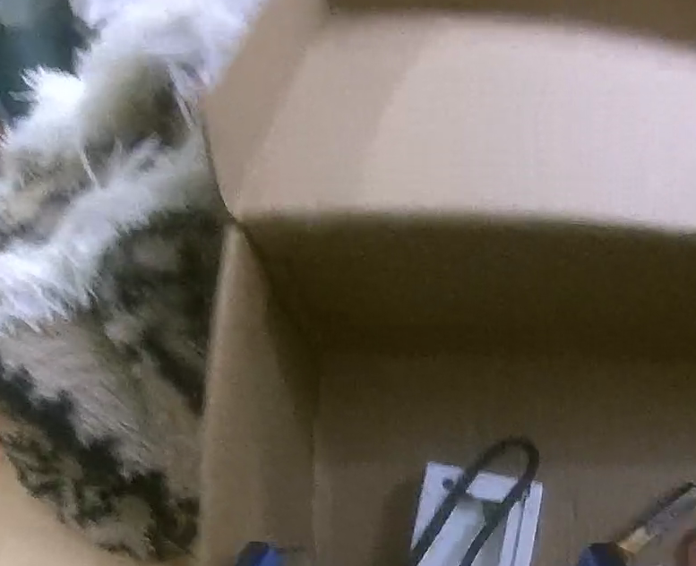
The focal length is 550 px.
I'd like the distance from the camera to point [24, 540]. In meters, please. The camera is 0.231m from point [24, 540].
closest to cam between point [24, 189] and point [118, 167]? Point [118, 167] is closer.
Is it point [383, 483] or point [614, 184] that's closer to the camera? point [614, 184]
How far is point [588, 400] from where the picture was taken in meters? Point [588, 400] sits about 0.208m away.
Compute the depth of point [32, 428] in camera coordinates. In meters, please. 0.216m or so.
Point [383, 483] and point [24, 540]: distance in meters? About 0.195m.
I'd like to know the distance between point [24, 189] and point [118, 167]. In meters, please. approx 0.106m
Distance from point [614, 184] to point [32, 428] in meters? Best guess: 0.245m.
